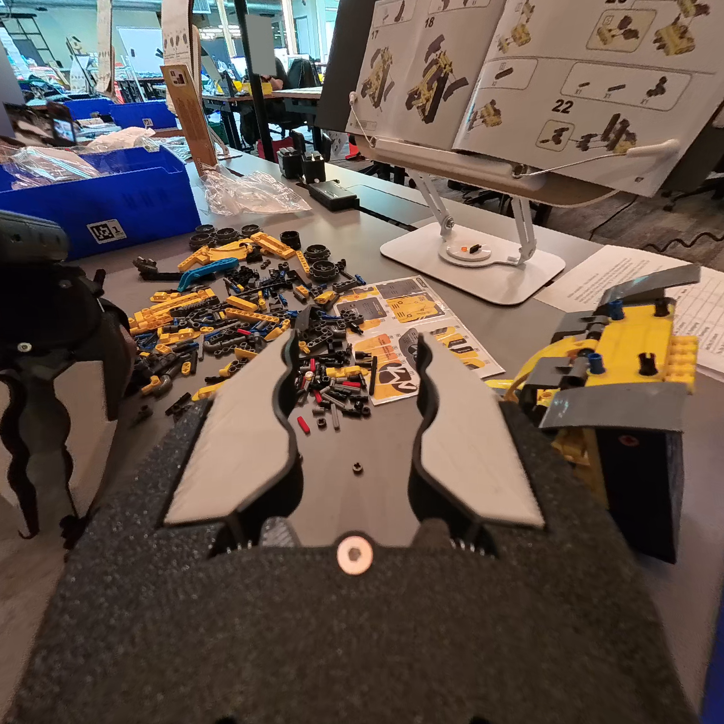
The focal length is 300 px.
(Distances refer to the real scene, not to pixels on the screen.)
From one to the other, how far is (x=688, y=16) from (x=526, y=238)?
191mm

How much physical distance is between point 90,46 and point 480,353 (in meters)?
7.14

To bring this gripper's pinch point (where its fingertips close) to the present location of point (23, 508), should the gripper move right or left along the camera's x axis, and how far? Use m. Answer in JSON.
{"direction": "left", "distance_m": 0.199}

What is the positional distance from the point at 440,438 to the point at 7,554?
27.8 cm

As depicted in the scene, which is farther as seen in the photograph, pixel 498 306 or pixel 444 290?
pixel 444 290

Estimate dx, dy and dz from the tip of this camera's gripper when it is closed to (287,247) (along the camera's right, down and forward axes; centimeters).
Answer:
(-11.4, -16.0, 31.2)

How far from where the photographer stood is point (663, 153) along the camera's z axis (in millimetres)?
196

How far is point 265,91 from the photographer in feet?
10.46

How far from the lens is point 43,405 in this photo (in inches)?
8.81

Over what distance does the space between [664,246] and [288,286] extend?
8.963ft

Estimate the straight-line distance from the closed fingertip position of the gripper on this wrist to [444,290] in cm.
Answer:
26.4

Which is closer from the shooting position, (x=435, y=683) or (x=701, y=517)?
(x=435, y=683)

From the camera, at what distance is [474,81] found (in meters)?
0.27

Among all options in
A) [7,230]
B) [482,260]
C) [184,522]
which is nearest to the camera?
[184,522]

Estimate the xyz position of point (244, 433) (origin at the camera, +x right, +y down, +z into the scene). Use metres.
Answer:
(-0.031, 0.019, 0.080)

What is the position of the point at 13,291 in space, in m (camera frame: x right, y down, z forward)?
(-0.206, -0.042, 0.180)

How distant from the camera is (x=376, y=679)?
0.130ft

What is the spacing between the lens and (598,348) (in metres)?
0.14

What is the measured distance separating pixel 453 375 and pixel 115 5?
793.1 cm

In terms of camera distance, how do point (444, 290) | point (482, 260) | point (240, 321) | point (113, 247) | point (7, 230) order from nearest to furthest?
1. point (7, 230)
2. point (240, 321)
3. point (444, 290)
4. point (482, 260)
5. point (113, 247)

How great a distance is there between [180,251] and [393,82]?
38.3 centimetres

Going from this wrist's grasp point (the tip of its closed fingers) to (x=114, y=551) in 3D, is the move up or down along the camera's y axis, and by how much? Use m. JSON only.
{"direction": "down", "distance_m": 0.049}

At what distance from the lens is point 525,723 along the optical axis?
37 millimetres

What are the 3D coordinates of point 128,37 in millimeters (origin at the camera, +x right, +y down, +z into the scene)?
(-3530, -4895, 4583)

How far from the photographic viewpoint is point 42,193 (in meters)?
0.41

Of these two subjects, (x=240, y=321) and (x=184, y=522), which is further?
(x=240, y=321)

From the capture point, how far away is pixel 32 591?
0.17 meters
